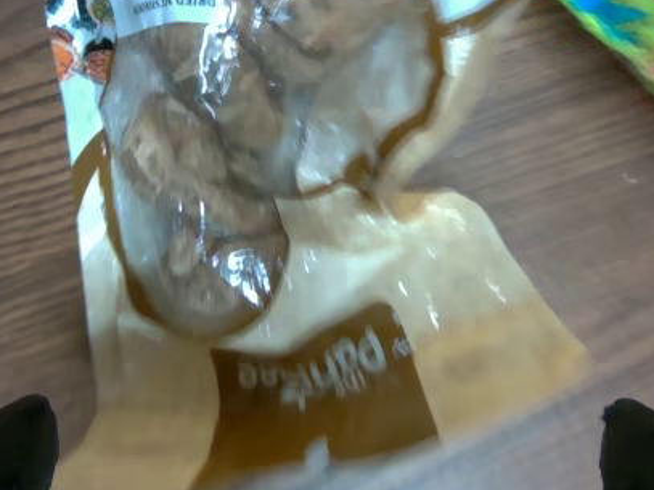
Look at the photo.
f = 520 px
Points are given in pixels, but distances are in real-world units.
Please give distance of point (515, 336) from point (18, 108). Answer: Estimated: 17.6 centimeters.
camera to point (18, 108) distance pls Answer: That's 17.3 centimeters.
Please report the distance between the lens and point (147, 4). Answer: 13.6 centimeters or so.
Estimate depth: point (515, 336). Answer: About 15.6 centimeters.
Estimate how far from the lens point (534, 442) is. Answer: Roughly 21.5 centimeters.
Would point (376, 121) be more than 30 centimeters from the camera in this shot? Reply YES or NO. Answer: NO
